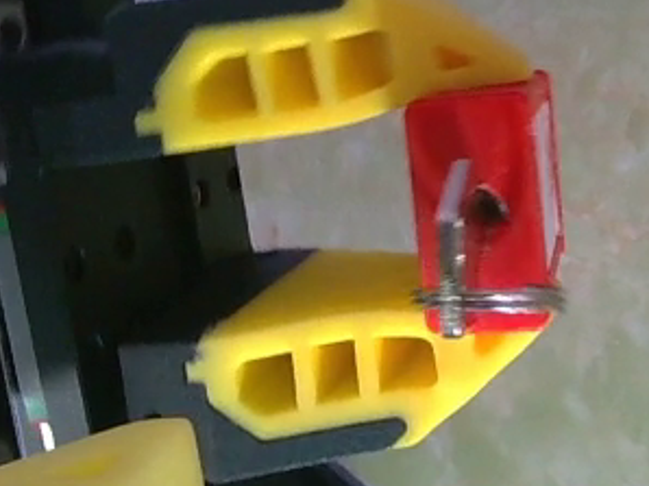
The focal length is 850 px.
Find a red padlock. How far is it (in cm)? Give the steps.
Location: (497, 127)
Opposite edges: (476, 90), (497, 289)
Span in pixels = sqrt((497 - 476)**2 + (289 - 90)**2) = 200 px
Real span ~ 3.2 cm
Distance = focal length * real span / span in pixels = 850 * 3.2 / 200 = 13.6 cm
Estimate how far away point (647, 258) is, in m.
0.37
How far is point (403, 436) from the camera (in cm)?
14.9
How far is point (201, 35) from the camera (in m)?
0.14
